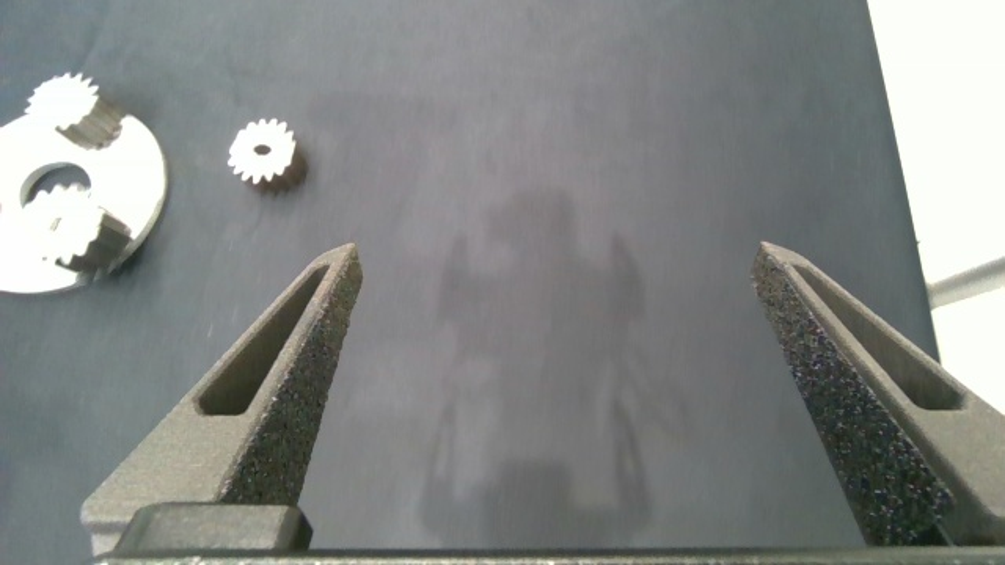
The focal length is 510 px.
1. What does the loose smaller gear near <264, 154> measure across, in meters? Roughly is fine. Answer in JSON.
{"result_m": 0.04}
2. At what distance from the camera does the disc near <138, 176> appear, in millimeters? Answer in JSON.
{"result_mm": 350}
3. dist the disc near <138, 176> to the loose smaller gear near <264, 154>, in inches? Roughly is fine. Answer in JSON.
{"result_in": 4}
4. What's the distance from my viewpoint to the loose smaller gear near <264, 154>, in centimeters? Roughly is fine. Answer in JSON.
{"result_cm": 34}
